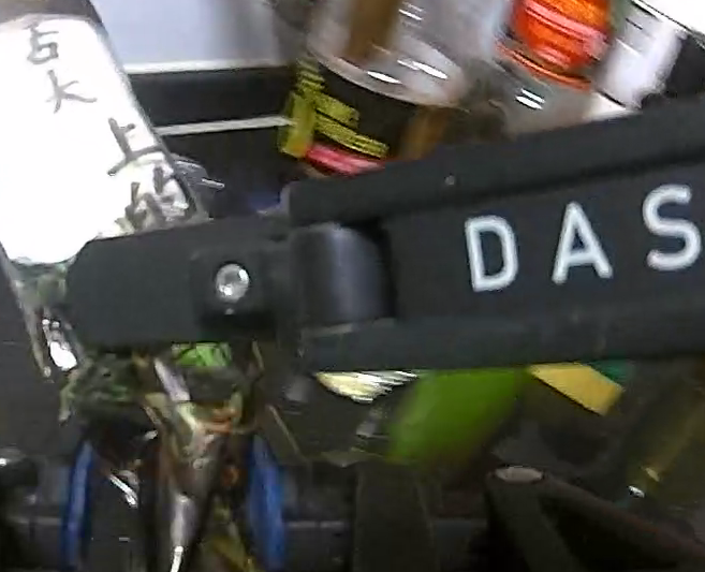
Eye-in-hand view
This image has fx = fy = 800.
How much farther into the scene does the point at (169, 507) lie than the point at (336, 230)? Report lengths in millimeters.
50
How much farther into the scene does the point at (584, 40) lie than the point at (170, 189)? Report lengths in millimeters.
274
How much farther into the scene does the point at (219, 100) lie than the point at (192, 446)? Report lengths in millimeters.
408
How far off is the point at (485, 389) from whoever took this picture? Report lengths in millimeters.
388
